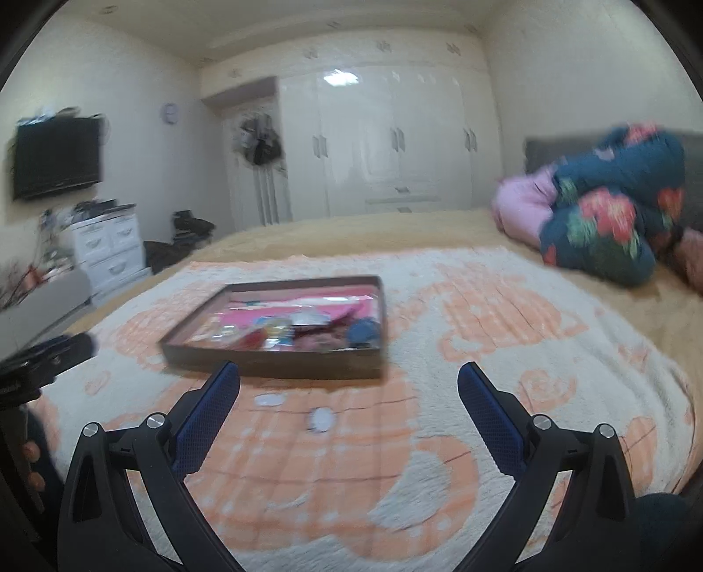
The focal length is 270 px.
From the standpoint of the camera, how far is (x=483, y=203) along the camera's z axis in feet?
8.464

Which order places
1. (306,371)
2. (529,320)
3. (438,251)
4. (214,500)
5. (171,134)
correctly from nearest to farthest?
(214,500) < (306,371) < (529,320) < (438,251) < (171,134)

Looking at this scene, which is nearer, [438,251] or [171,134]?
[438,251]

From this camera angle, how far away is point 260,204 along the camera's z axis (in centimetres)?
327.8

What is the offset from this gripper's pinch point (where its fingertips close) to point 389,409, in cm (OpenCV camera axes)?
(3.5, 7.1, 9.5)

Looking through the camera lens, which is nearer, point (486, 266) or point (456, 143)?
point (486, 266)

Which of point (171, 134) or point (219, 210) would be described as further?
point (219, 210)

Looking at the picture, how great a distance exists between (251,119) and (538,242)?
350.5 centimetres

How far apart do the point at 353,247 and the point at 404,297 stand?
1.451ft

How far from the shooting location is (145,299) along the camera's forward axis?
1.832ft

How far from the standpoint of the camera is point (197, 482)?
5.78 inches

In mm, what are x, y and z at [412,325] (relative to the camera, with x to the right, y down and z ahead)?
(87, 49, 360)

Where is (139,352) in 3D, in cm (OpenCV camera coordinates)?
(-34.6, 10.3, 33.8)

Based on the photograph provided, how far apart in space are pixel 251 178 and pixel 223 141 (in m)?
0.711

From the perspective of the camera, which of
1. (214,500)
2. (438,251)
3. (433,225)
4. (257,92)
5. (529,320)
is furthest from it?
(257,92)

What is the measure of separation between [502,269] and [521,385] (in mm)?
388

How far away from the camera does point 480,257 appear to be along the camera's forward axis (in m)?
0.632

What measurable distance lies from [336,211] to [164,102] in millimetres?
2230

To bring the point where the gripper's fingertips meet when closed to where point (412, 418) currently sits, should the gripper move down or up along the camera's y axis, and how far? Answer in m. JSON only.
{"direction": "down", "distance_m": 0.074}

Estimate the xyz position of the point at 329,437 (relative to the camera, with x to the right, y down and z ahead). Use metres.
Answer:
(-0.016, 0.123, 0.201)

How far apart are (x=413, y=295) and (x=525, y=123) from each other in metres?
2.547

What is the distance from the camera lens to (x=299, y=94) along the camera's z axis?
7.525 feet

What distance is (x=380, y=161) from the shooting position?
8.308ft

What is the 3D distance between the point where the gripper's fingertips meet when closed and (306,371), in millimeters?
165

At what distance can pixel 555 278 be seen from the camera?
0.448m

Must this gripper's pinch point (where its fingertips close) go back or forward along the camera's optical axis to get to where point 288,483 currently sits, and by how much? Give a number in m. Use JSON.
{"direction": "forward", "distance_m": 0.026}

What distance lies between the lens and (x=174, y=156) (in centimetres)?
204.4
